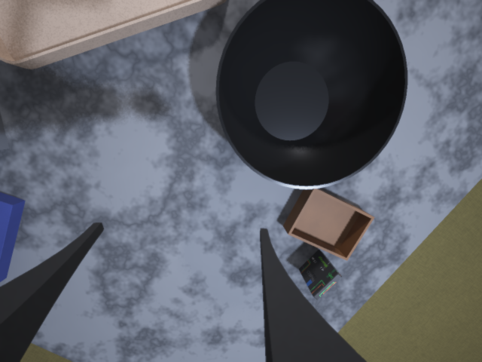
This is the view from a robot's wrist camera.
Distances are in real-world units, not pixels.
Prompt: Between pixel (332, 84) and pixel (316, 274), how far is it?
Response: ~9 inches

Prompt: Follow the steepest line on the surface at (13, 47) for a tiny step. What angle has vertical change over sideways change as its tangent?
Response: ~0 deg

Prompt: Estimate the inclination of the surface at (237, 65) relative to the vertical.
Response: ~32 deg

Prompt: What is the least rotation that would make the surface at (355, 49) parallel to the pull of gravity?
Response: ~32 deg

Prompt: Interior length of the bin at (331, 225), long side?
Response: ~3 inches

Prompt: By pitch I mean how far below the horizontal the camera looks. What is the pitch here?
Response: ~76 deg

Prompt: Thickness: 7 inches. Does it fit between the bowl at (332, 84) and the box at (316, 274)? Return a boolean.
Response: false

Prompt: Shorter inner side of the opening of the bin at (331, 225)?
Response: ~2 inches

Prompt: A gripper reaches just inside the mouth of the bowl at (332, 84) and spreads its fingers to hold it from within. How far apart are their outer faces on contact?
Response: ~6 inches

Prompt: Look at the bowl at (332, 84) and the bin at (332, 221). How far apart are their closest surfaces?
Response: ~1 inch

